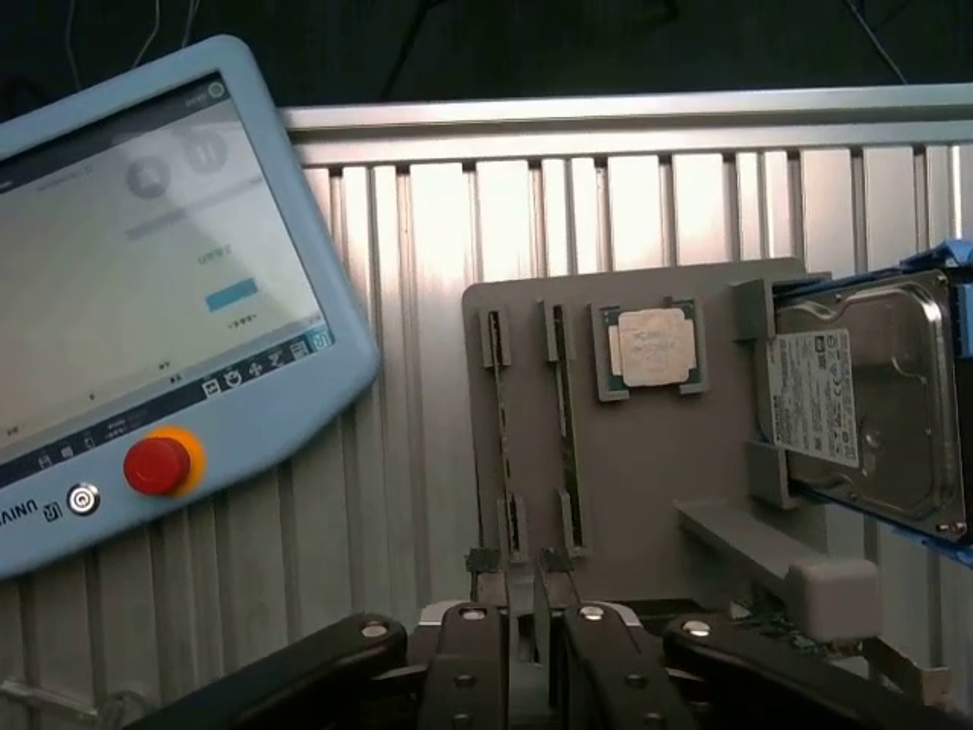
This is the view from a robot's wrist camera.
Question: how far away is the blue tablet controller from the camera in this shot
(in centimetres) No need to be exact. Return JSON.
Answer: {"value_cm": 32}

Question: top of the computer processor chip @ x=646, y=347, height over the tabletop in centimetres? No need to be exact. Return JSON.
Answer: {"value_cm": 2}

